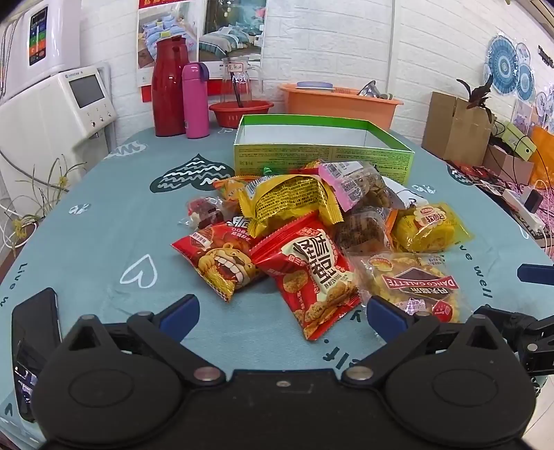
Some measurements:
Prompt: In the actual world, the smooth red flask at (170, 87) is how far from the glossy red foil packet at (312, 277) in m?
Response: Measured point to point, the smooth red flask at (170, 87) and the glossy red foil packet at (312, 277) are 0.614 m apart.

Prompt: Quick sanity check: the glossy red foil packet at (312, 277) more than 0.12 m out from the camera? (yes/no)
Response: yes

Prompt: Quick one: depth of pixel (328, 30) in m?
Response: From the viewpoint of this photo, pixel (328, 30) is 0.588 m away.

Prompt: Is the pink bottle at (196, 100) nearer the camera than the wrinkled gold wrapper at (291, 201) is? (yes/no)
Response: no

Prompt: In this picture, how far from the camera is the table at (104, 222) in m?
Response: The depth of the table at (104, 222) is 0.286 m.

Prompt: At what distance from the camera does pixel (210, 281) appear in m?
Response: The photo places pixel (210, 281) at a depth of 0.200 m.

